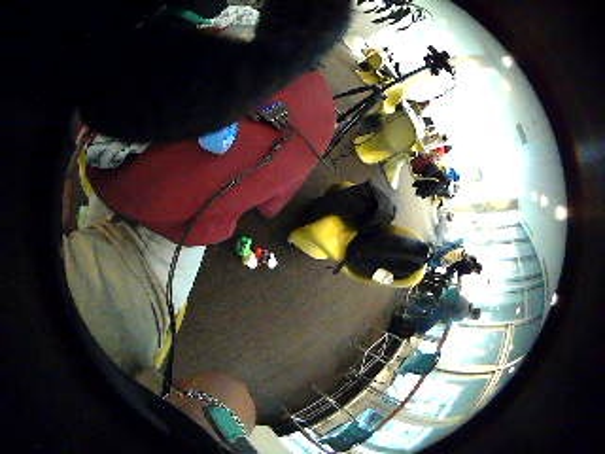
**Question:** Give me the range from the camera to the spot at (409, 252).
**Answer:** 59.7 centimeters

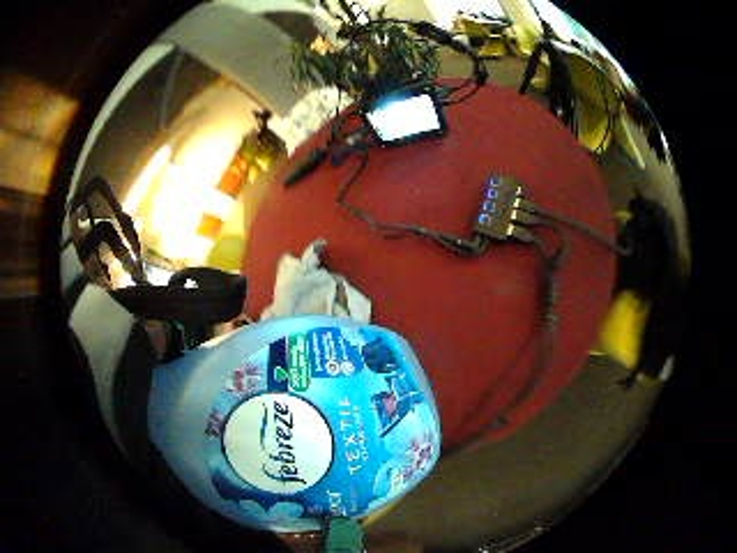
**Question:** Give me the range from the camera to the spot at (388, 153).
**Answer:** 31.8 centimeters

